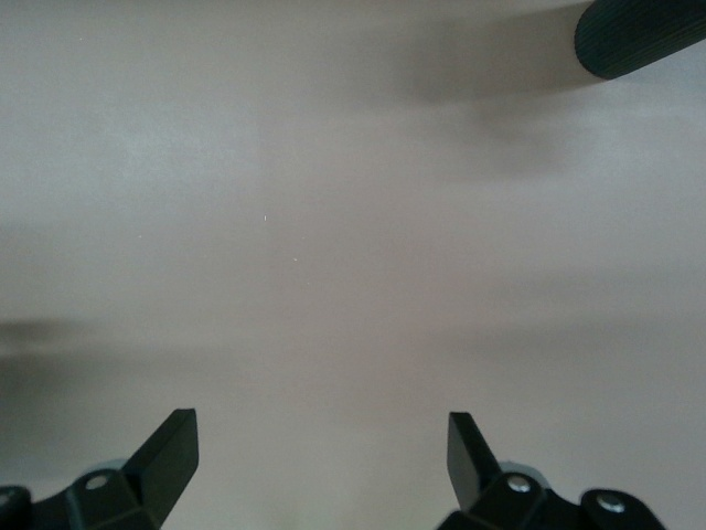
Would you say the black cylinder at pixel (645, 33) or pixel (64, 119) is farther from the camera? pixel (64, 119)
What depth would a depth sensor at the camera report for pixel (108, 61)? I need it in centimeters. 53.9
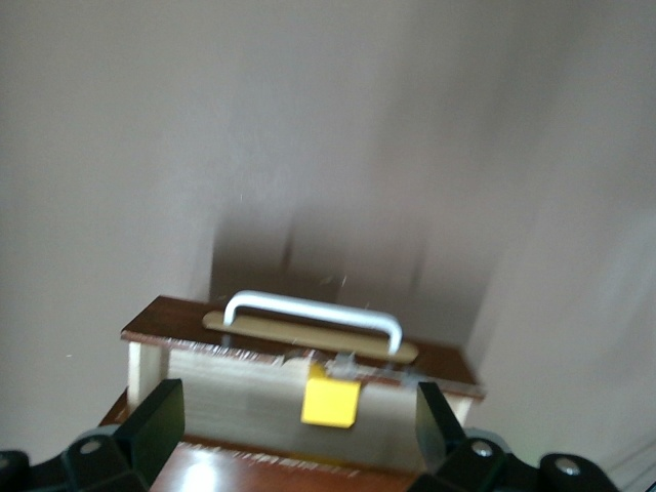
What depth would a depth sensor at the camera report for pixel (418, 292)? I need it in centimeters. 52.6
